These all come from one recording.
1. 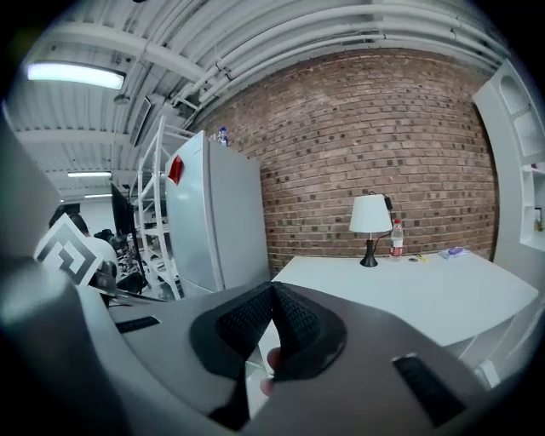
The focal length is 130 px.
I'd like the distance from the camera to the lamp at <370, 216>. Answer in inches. 19.2 inches.
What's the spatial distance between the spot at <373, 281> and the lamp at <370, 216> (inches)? 10.9 inches.
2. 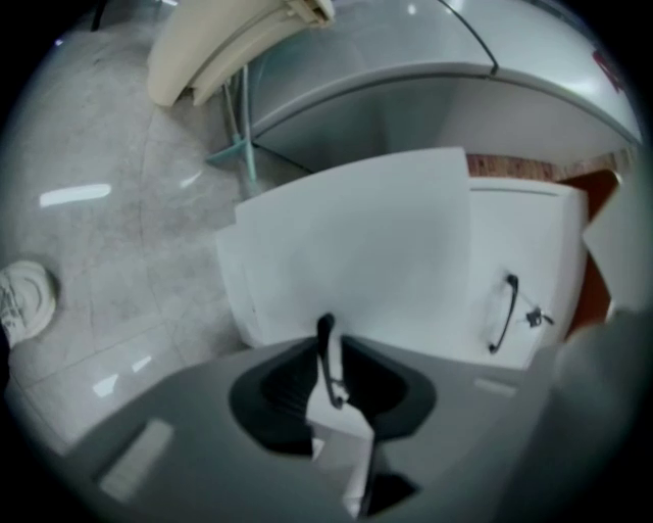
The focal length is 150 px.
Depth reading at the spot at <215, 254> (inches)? 13.4 inches.
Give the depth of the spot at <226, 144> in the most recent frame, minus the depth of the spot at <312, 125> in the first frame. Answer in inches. -19.7 inches.
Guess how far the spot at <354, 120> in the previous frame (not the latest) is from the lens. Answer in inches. 26.9 inches.
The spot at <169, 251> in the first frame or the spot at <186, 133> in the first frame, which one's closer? The spot at <186, 133> in the first frame.
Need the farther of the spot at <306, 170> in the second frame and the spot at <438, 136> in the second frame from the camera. The spot at <306, 170> in the second frame.
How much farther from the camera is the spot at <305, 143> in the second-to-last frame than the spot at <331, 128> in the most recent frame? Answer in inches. 19.5 inches.
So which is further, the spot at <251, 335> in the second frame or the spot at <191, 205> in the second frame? The spot at <251, 335> in the second frame.
